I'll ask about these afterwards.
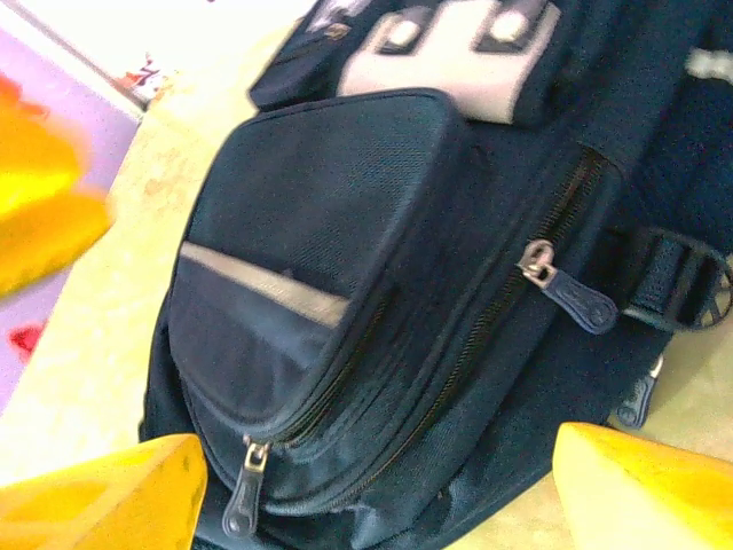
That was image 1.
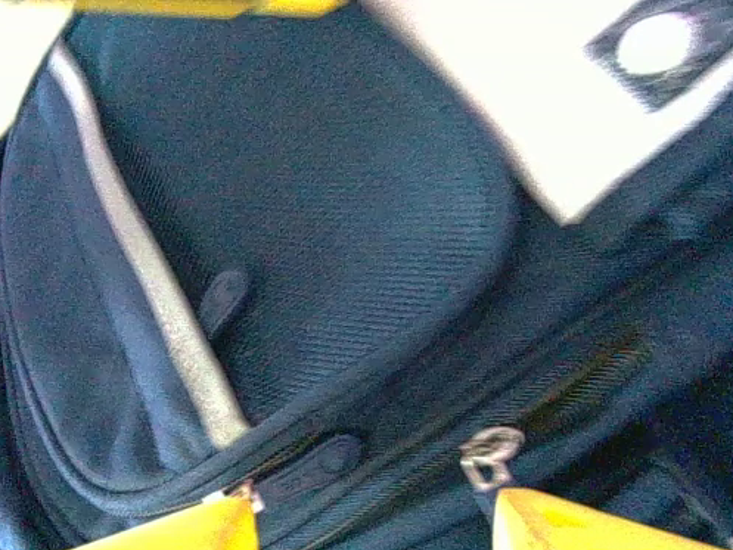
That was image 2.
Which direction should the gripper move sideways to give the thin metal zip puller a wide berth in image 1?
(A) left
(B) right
(A) left
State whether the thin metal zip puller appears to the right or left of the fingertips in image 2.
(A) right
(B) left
(A) right
